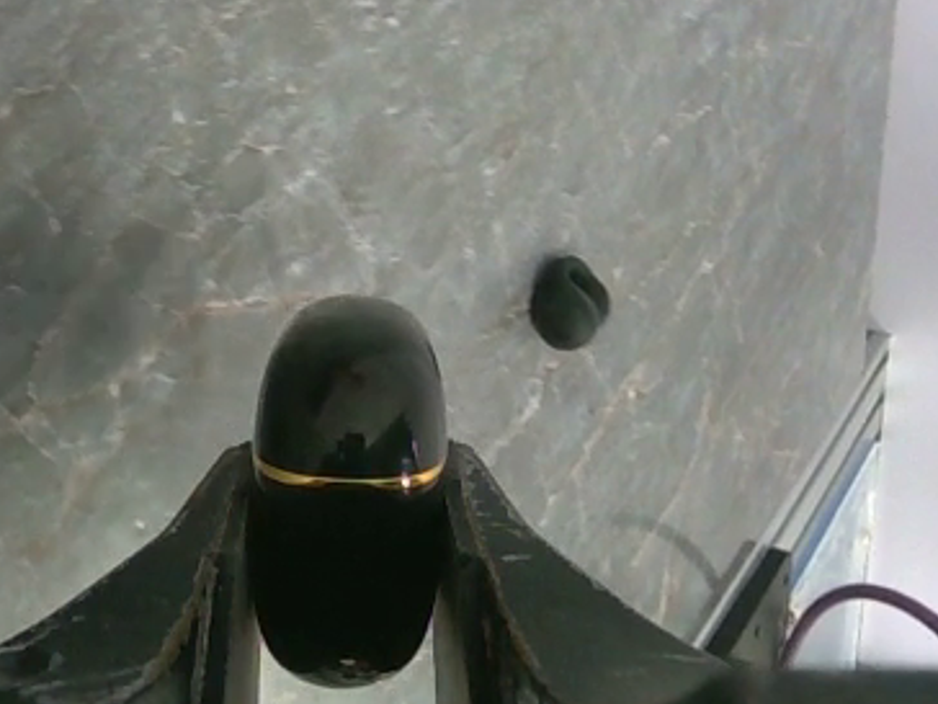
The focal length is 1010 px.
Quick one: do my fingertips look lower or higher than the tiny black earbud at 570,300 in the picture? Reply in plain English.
In the picture, the fingertips appear lower than the tiny black earbud at 570,300.
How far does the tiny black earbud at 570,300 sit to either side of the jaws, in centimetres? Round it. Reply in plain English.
With respect to the gripper tips, the lateral displacement of the tiny black earbud at 570,300 is 5 centimetres to the right.
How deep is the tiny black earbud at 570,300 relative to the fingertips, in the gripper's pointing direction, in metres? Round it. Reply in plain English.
Only counting the approach direction, the tiny black earbud at 570,300 is forward of the fingertip plane by 0.09 metres.
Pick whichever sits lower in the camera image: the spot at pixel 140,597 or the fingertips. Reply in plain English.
In the camera image, the spot at pixel 140,597 appears lower than the fingertips.
